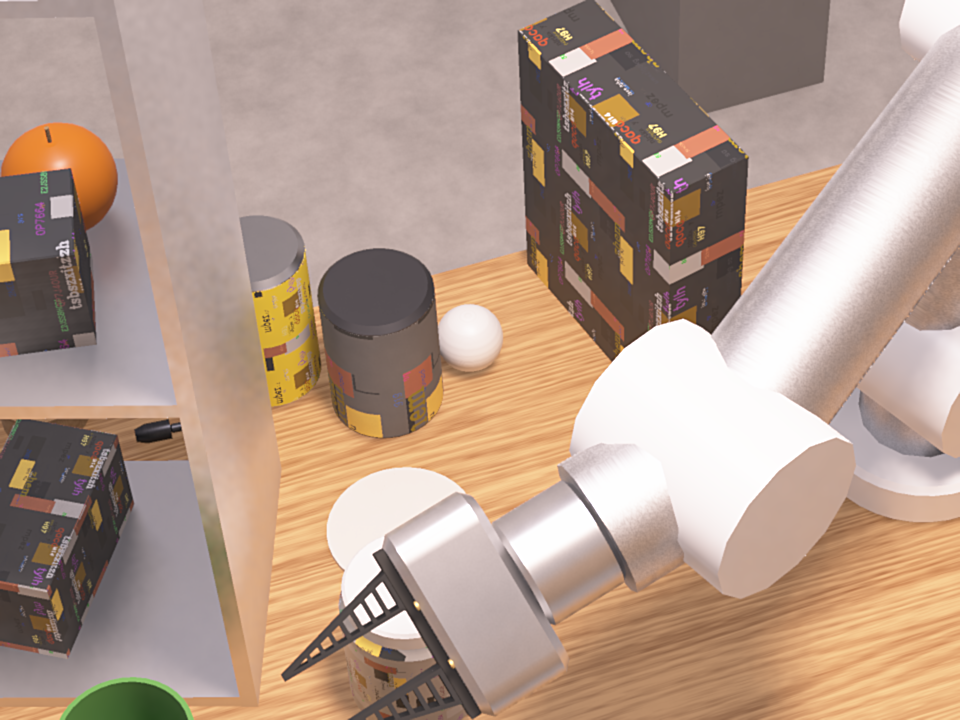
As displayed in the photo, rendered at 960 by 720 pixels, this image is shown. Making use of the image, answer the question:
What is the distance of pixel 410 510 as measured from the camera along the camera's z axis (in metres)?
1.576

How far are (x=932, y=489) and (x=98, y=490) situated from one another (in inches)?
20.13

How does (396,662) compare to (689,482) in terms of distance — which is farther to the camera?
(396,662)

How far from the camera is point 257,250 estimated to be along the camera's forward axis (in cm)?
156.7

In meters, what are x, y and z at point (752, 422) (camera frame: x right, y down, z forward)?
(0.135, 0.031, 1.229)

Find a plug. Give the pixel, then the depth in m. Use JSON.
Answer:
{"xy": [156, 431], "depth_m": 1.617}

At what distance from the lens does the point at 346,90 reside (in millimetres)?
3096

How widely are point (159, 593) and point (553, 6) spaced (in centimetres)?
177.5

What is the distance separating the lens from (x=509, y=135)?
9.946 feet

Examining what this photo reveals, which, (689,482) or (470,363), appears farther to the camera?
(470,363)

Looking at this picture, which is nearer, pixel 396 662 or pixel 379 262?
pixel 396 662

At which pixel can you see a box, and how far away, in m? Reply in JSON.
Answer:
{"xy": [622, 182], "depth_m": 1.508}

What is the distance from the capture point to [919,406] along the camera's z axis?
1478 millimetres

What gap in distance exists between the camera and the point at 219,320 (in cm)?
135.2

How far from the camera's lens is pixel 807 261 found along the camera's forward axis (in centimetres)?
128.2

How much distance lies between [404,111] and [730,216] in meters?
1.601

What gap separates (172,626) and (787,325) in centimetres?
46.4

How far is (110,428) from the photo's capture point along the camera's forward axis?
1.636 metres

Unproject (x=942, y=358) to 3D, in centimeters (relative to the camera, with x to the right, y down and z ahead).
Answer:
(27.2, -0.1, 146.2)
